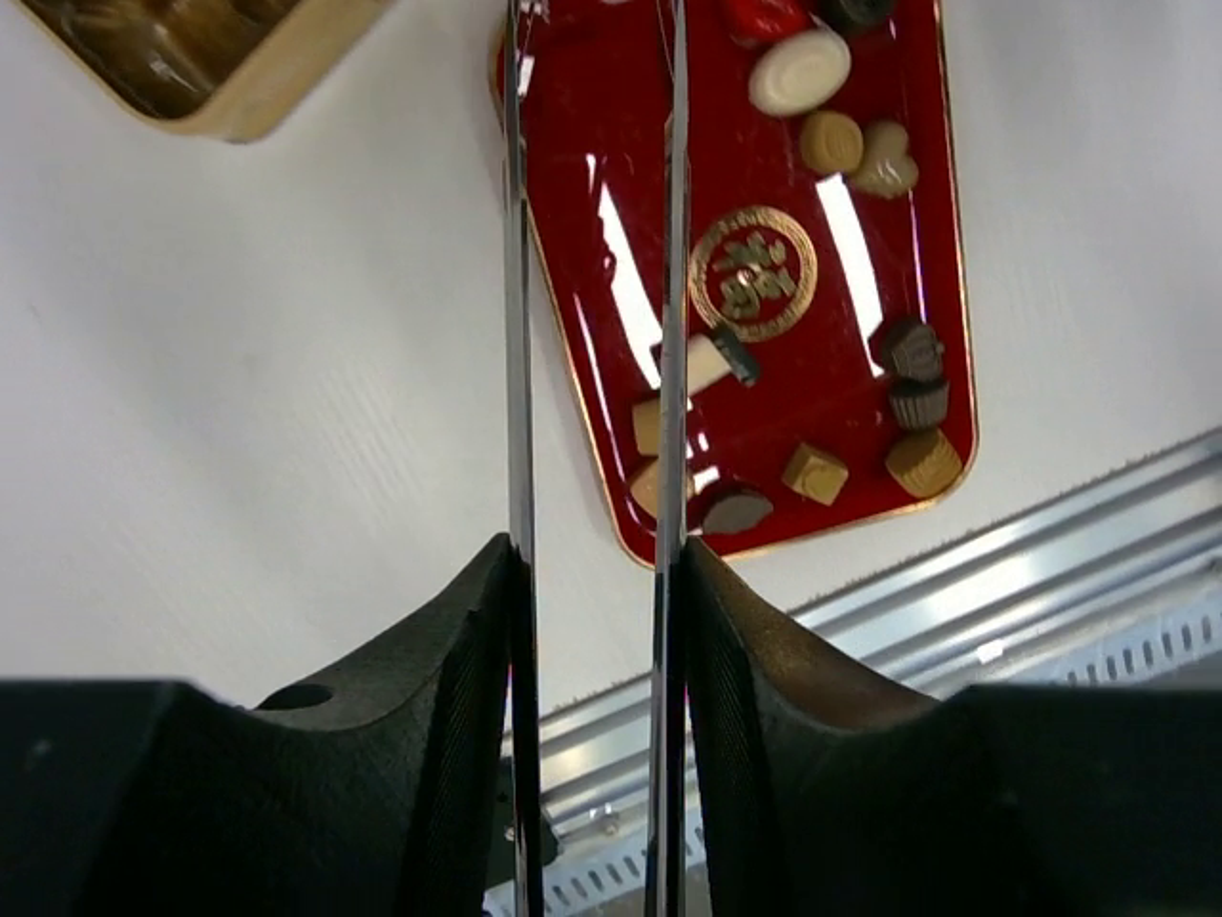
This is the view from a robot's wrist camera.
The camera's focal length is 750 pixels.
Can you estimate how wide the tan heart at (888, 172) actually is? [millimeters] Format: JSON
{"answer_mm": 22}
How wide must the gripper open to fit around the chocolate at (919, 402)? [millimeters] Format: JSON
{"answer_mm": 25}
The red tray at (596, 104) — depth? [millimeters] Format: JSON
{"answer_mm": 289}
